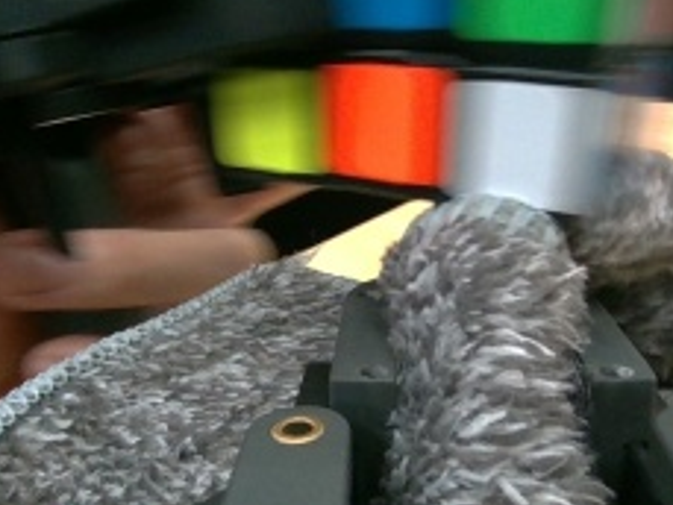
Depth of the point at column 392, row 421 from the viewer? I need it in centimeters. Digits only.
7.6
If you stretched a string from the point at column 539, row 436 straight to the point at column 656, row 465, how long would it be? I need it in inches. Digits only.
0.5
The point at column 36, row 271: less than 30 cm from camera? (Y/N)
Y.
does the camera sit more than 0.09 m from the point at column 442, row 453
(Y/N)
N.
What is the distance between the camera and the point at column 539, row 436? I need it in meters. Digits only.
0.067
